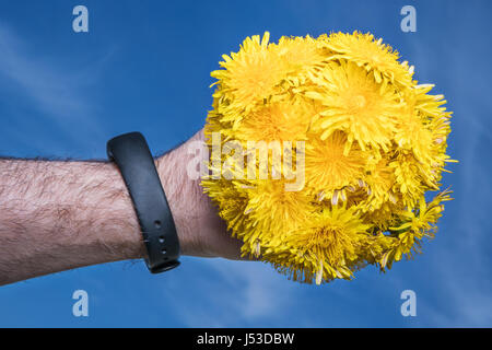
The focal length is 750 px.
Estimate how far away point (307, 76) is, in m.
0.34
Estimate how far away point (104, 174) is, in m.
0.39
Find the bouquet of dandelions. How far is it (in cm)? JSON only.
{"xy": [325, 154], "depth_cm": 33.8}
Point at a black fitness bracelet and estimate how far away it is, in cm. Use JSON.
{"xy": [147, 199], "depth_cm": 37.9}
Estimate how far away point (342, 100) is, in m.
0.34
